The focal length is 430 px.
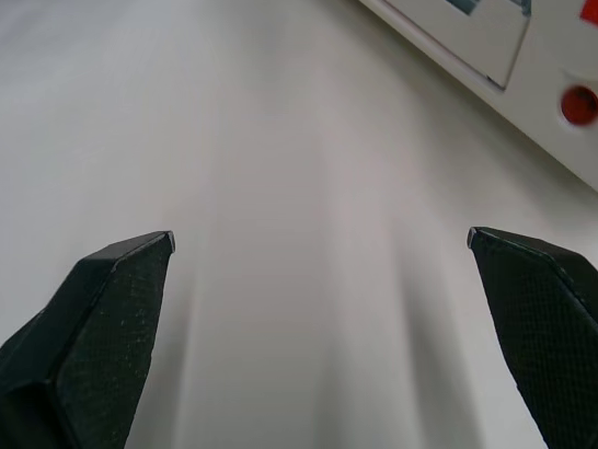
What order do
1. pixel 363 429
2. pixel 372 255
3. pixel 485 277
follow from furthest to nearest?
1. pixel 372 255
2. pixel 363 429
3. pixel 485 277

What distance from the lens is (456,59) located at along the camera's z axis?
0.177m

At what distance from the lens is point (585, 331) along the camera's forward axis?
6.3cm

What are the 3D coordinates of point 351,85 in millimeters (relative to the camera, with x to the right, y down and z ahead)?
(26, -71, 220)

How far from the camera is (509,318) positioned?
0.084 meters

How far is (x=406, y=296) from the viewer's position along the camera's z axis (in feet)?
0.495

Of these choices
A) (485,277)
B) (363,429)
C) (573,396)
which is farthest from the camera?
(363,429)

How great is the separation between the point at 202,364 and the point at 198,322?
0.050 feet

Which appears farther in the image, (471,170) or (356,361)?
(471,170)

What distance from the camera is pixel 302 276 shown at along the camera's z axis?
0.160 m

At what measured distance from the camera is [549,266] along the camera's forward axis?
72 millimetres

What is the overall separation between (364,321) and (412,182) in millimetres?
66

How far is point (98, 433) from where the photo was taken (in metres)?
0.065

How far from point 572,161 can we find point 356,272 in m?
0.082

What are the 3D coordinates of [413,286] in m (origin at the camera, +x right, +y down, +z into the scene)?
(0.040, 0.022, 0.153)

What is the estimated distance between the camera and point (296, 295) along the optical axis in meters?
0.155

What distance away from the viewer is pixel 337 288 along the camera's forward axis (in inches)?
6.12

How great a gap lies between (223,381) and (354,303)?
50mm

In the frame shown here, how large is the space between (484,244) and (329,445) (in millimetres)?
73

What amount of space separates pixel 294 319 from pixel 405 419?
0.047 meters

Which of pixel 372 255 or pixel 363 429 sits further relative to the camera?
pixel 372 255

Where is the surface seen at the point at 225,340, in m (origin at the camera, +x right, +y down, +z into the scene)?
(-0.025, 0.039, 0.146)
